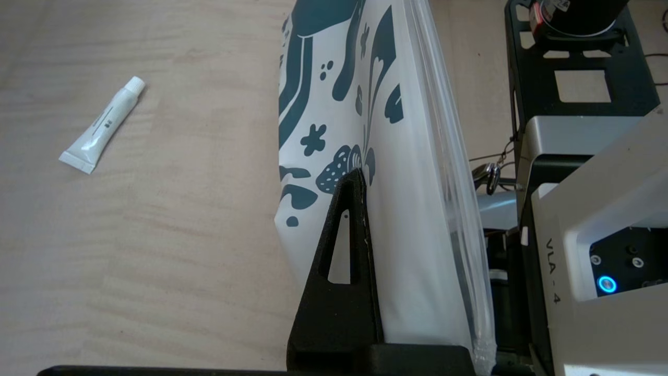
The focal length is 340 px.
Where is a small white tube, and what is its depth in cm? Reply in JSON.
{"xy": [80, 155], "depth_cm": 21.9}
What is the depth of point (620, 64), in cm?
41.6
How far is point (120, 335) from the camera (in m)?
0.179
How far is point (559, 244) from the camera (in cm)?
31.6
